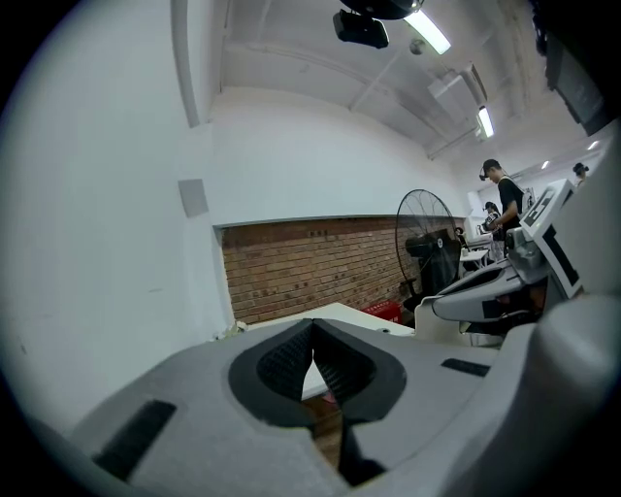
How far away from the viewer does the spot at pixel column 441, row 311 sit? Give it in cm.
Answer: 12.8 cm.
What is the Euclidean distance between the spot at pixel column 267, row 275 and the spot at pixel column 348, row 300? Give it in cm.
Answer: 77.8 cm.
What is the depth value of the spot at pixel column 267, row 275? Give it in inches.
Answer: 42.6 in.
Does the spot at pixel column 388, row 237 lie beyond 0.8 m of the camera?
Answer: Yep.
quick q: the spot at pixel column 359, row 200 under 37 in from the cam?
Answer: Nope.
